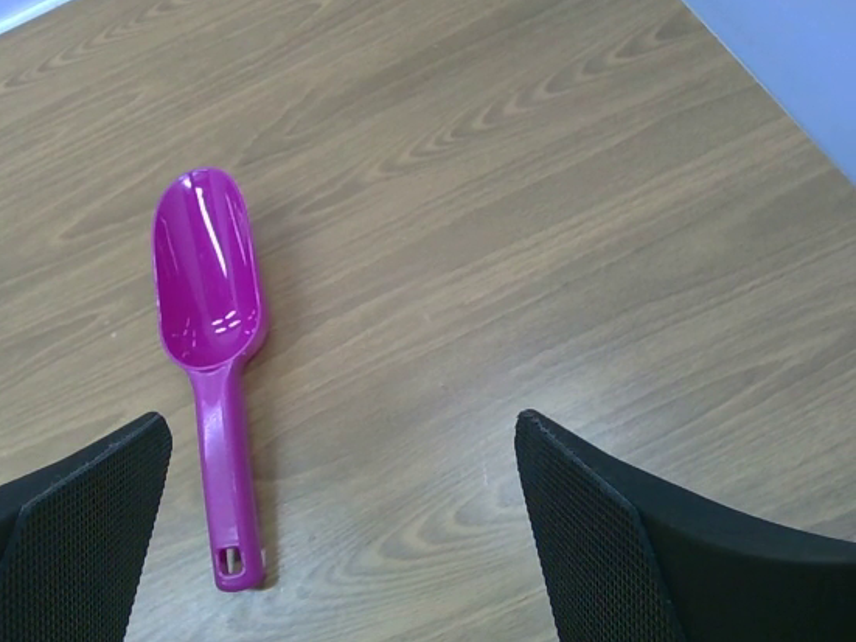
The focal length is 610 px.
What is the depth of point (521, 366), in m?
0.329
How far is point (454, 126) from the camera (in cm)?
39.2
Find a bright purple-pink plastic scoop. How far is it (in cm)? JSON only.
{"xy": [212, 305], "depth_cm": 35.1}
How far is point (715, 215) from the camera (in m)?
0.338
